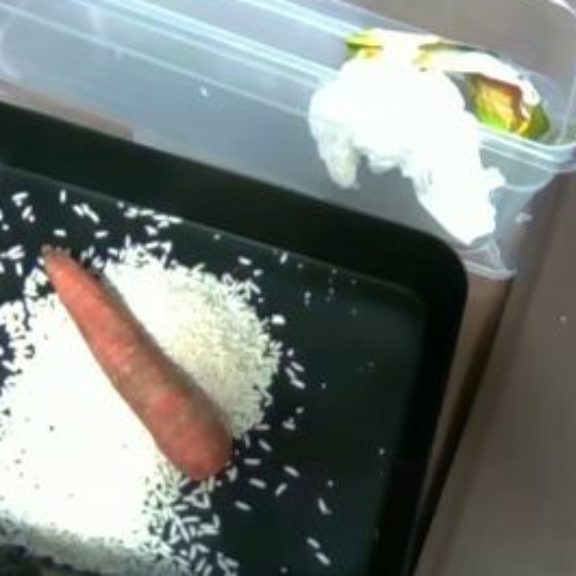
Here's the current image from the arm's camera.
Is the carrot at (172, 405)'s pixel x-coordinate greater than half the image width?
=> no
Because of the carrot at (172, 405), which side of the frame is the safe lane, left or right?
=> right
